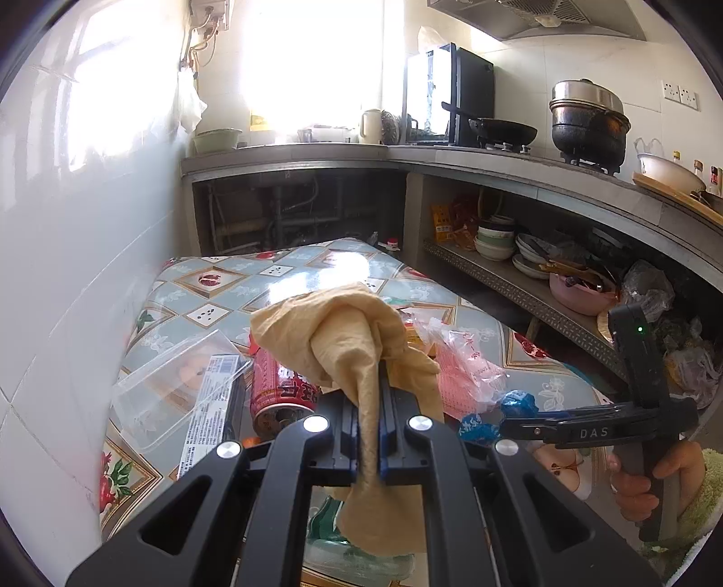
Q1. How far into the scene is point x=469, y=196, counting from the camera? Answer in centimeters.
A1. 119.3

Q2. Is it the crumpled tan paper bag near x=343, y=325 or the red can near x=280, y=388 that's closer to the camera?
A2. crumpled tan paper bag

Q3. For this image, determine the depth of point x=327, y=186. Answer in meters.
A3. 1.418

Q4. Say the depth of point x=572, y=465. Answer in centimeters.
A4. 18.3

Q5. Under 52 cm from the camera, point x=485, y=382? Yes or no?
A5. yes

